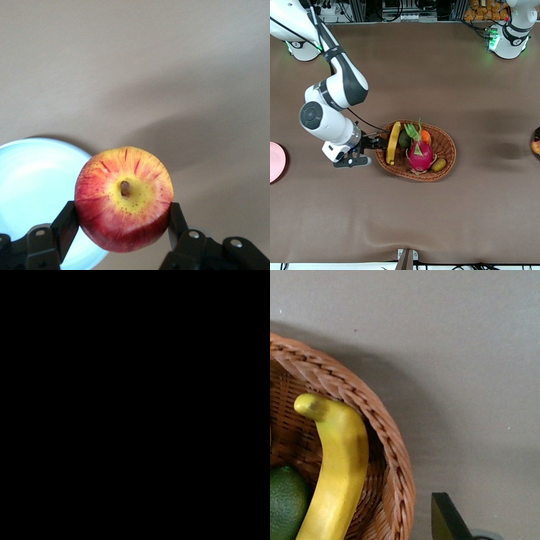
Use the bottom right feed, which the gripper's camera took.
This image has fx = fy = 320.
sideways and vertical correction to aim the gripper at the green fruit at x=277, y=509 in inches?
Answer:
2.4 left / 2.6 down
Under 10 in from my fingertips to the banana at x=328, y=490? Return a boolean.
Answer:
True
